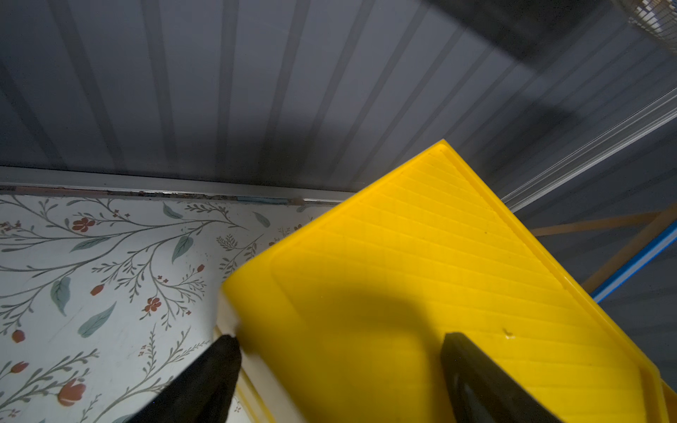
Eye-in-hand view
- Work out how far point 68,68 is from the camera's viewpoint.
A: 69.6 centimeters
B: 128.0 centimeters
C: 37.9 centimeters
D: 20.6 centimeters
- D: 20.6 centimeters
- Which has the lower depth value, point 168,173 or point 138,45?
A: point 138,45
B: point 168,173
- A: point 138,45
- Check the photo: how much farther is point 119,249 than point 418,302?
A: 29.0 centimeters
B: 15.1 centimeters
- B: 15.1 centimeters
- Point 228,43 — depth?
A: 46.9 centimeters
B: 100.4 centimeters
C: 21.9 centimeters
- C: 21.9 centimeters
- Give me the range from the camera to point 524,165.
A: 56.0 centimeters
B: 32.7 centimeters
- A: 56.0 centimeters
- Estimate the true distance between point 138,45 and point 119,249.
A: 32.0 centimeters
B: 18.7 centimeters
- B: 18.7 centimeters
